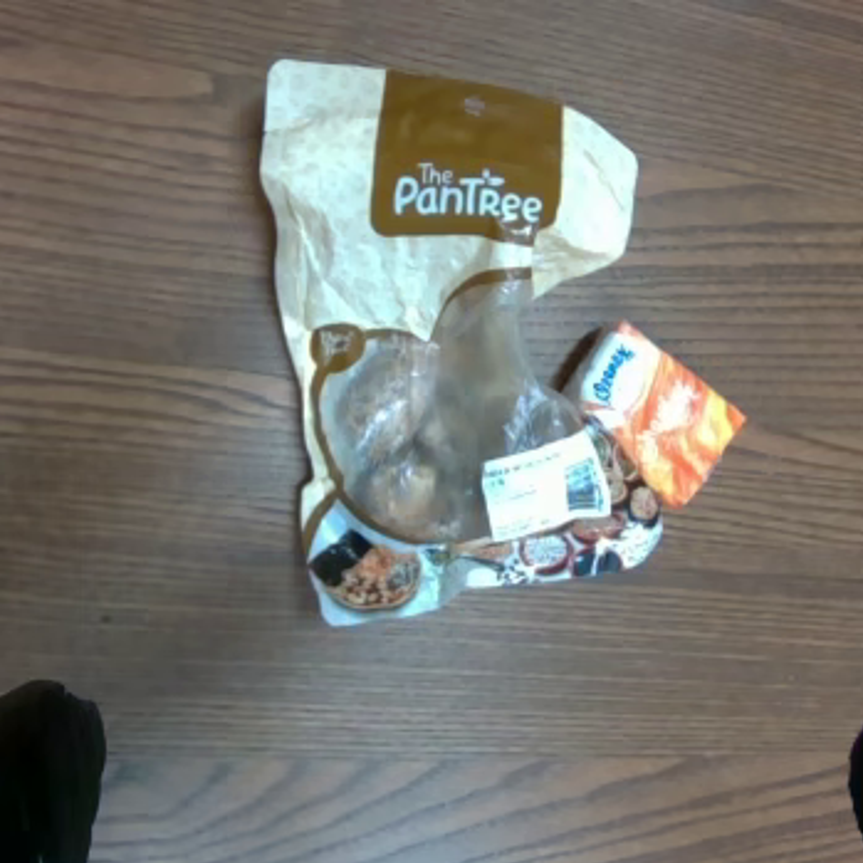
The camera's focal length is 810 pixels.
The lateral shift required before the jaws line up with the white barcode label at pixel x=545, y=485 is 3.0 centimeters to the right.
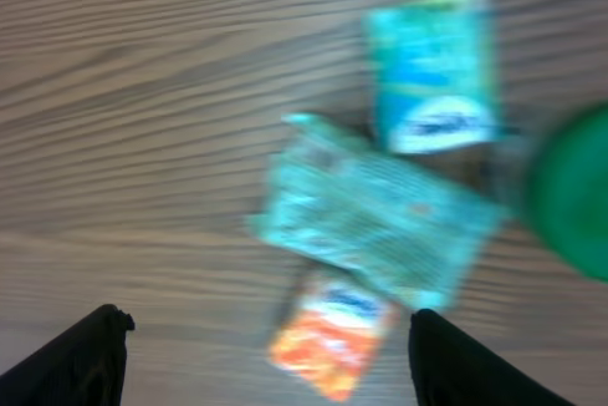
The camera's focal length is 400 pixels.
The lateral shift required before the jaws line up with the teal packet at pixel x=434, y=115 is 7.6 centimeters to the right.
